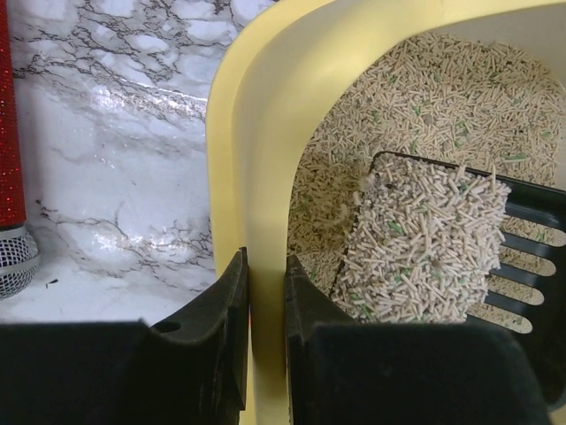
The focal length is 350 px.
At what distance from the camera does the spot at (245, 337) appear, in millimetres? 107mm
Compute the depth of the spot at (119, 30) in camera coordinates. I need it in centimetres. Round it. 22cm
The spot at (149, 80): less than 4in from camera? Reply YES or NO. NO
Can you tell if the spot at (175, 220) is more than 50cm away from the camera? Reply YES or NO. NO
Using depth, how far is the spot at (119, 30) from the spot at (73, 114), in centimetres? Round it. 6cm
